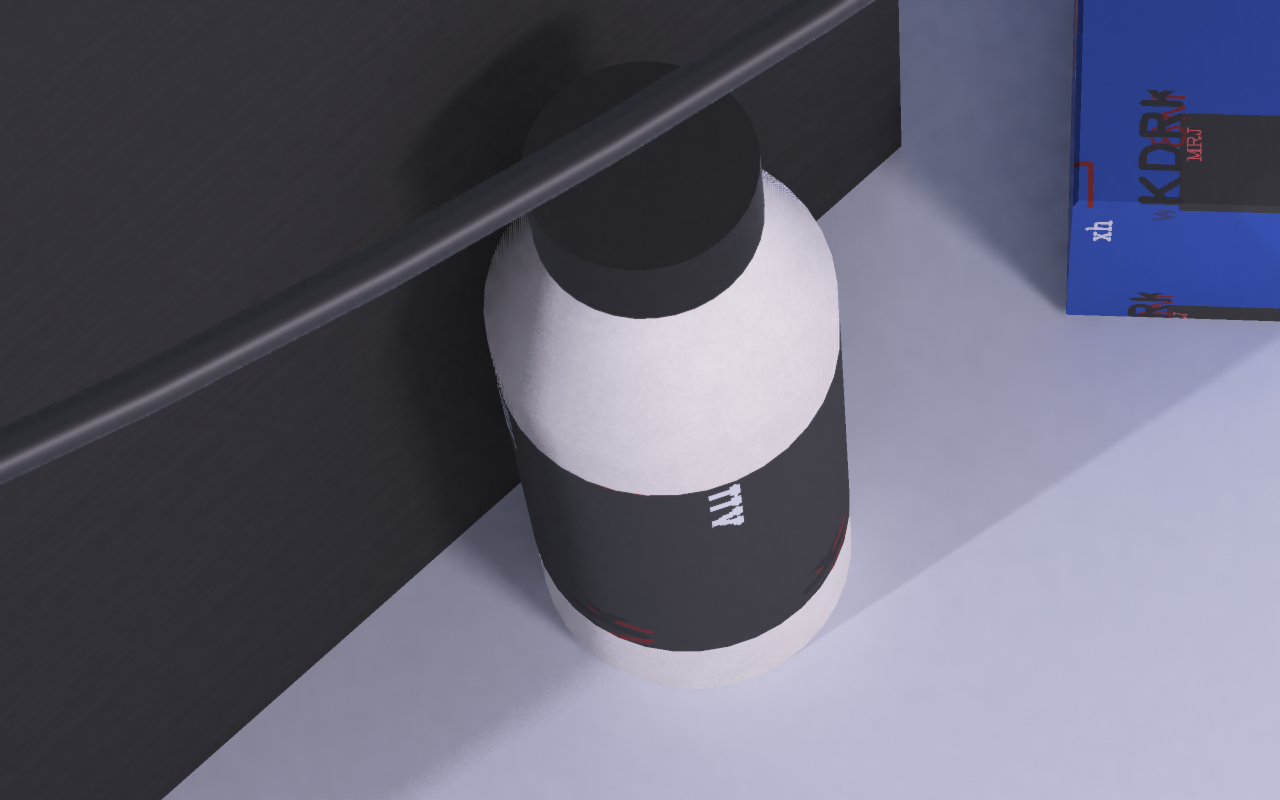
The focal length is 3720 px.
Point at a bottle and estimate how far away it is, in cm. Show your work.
Pixel: (675, 396)
Endpoints: (511, 441), (841, 361)
Size in the image = √((841 − 511)² + (441 − 361)²) = 340 px
True size ≈ 4.7 cm
Depth = focal length × true size / size in the image = 3720 × 4.7 / 340 = 51.4 cm
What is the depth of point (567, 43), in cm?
49.0
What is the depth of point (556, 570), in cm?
54.3
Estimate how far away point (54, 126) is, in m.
0.414
